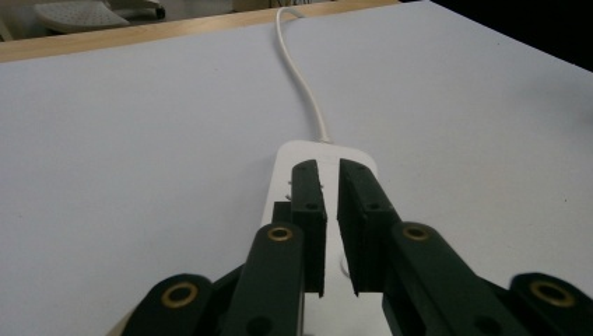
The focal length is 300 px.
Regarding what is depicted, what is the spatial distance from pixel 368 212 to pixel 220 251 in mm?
130

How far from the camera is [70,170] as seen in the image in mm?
211

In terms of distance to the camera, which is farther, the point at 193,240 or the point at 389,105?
the point at 389,105

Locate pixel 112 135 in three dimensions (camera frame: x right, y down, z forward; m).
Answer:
(-0.146, -0.026, 0.238)

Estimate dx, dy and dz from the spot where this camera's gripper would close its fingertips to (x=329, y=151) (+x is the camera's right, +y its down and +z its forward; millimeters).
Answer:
(13, -19, 94)

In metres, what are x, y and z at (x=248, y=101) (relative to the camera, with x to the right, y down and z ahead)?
(-0.046, -0.063, 0.288)

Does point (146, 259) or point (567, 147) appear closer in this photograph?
point (146, 259)

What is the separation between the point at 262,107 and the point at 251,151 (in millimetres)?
62

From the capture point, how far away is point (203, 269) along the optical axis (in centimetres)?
17.2

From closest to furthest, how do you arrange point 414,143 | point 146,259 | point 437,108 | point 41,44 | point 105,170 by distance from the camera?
point 146,259 < point 105,170 < point 414,143 < point 437,108 < point 41,44

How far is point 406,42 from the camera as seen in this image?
1.409ft

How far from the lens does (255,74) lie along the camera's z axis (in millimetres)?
323

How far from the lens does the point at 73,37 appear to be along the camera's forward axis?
0.369m

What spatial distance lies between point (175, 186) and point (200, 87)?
12.7 centimetres

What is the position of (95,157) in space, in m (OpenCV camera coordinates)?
(-0.147, -0.008, 0.221)

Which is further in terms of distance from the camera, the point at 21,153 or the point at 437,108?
the point at 437,108

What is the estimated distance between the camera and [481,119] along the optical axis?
0.312m

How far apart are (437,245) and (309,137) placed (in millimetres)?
202

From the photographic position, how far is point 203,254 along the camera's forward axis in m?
0.179

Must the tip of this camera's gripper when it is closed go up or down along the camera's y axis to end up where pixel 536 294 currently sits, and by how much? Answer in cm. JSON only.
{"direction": "down", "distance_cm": 1.6}

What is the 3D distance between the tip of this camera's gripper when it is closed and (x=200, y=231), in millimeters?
107

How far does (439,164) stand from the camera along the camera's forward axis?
25.7 cm

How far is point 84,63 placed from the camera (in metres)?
0.303

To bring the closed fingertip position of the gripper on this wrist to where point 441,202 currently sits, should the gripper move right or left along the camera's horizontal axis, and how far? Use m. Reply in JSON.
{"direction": "right", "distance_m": 0.099}

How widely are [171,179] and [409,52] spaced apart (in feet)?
1.147

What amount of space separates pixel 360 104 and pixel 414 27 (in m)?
0.262

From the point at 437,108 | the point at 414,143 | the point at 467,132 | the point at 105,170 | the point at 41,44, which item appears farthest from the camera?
the point at 41,44
